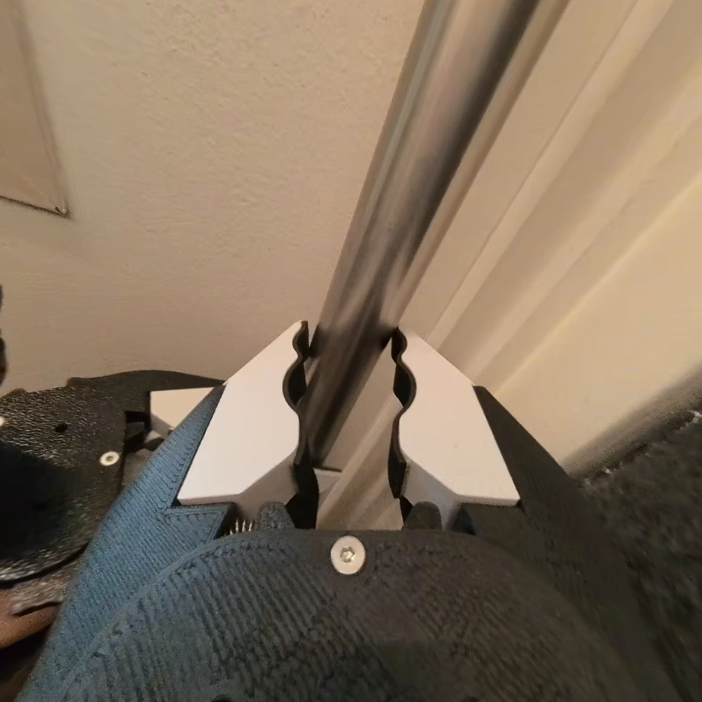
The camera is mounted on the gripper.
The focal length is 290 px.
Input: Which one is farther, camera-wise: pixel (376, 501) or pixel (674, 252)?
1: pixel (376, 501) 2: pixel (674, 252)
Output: 1
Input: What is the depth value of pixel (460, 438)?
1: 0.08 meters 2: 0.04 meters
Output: 1
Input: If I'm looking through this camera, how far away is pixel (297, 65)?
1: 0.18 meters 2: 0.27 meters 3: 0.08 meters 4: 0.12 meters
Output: 4
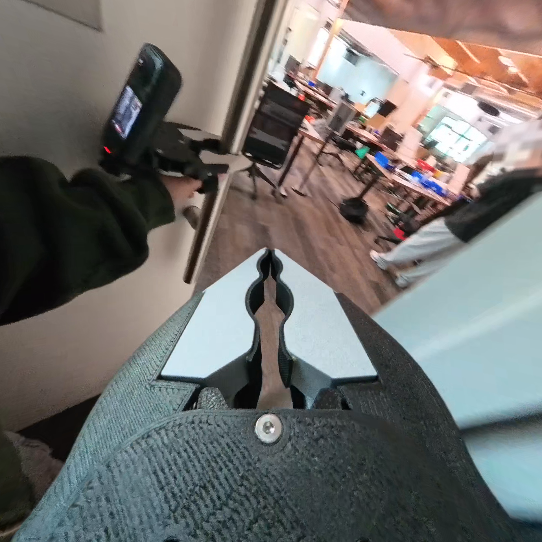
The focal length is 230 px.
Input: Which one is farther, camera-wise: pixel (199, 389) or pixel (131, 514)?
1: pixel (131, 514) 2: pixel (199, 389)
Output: 2
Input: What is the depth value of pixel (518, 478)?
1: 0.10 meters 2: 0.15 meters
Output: 1
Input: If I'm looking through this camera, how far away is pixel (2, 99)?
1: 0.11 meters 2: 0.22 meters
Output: 2
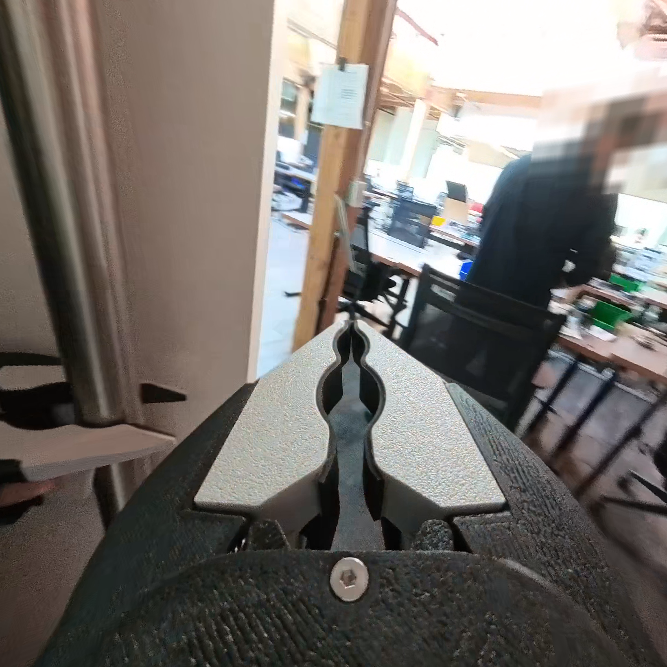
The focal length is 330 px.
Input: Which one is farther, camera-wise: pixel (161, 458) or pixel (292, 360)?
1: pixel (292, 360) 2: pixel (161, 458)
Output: 2
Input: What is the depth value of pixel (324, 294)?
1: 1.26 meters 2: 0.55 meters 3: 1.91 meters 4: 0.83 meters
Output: 3
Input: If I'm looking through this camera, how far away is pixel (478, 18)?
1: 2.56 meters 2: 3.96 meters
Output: 2
